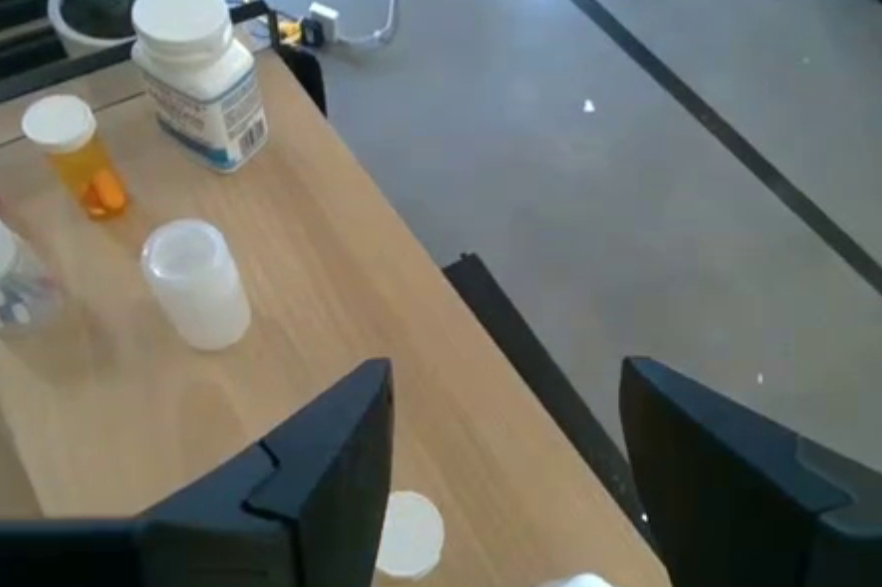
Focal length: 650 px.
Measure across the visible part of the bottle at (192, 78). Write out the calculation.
Physical size ≈ 5.3 cm
Edges: (150, 95), (252, 54)
Size in pixels = √((252 - 150)² + (95 - 54)²) = 110 px
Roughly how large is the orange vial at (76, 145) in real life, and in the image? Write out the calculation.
Physical size ≈ 6.2 cm
Edges: (41, 100), (124, 207)
Size in pixels = √((124 - 41)² + (207 - 100)²) = 135 px
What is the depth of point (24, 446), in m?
0.262
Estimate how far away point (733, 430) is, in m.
0.077
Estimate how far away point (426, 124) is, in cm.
166.2
